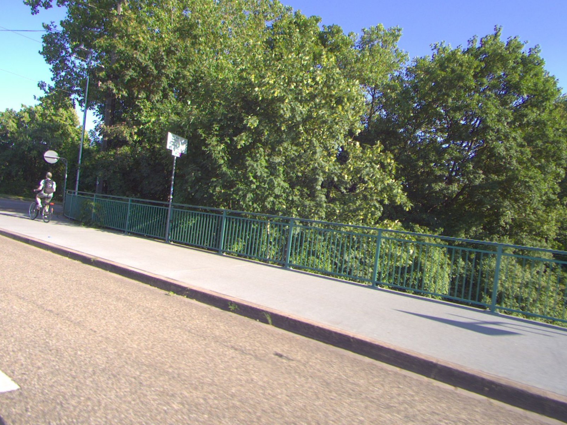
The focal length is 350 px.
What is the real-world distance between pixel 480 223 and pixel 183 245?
60.1 ft

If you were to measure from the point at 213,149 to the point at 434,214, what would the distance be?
18443 millimetres

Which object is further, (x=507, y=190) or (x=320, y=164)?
(x=507, y=190)

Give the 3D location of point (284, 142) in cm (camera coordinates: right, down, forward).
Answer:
(3, -202, 1052)

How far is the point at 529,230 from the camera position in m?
22.0

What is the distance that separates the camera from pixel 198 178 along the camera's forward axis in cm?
1209

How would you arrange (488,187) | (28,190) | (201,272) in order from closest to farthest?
(201,272) → (488,187) → (28,190)

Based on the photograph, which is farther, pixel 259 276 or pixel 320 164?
pixel 320 164

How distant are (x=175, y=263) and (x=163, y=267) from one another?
52cm

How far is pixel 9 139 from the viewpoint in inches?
1691

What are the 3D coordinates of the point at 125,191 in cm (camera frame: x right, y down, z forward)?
(-765, -98, 1735)

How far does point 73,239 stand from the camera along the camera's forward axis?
10216 millimetres

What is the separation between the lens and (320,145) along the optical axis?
1197 centimetres

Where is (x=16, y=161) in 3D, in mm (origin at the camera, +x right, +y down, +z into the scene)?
(-31399, -5761, 42574)

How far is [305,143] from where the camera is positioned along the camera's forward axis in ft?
43.0

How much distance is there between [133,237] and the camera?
41.6 feet

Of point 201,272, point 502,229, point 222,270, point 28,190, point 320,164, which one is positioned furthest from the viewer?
point 28,190

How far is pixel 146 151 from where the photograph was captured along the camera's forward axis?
1626 centimetres

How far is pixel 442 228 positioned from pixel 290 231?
52.7 feet

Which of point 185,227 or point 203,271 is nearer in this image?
point 203,271

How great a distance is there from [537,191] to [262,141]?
16058mm

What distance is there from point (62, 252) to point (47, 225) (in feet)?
19.9

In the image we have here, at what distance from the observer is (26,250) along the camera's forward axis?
854cm
